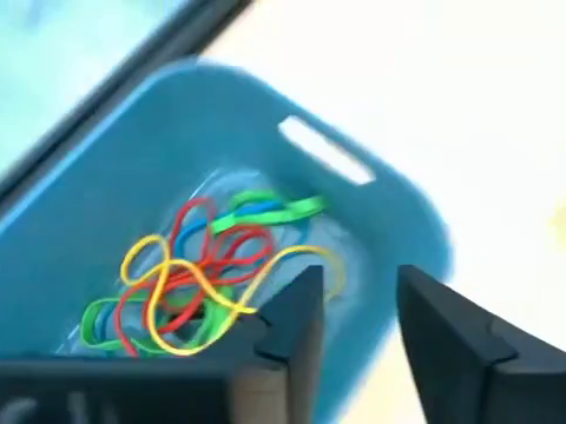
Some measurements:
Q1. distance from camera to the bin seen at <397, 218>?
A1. Roughly 16.4 centimeters.

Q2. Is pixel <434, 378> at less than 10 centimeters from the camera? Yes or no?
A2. Yes

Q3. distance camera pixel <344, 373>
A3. Pixel <344, 373> sits about 17.1 centimeters away.

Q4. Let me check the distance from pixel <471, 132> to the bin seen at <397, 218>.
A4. About 12.1 centimeters apart.

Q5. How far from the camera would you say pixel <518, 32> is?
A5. Estimated at 26.5 centimeters.

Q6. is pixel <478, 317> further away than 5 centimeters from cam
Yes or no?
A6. Yes

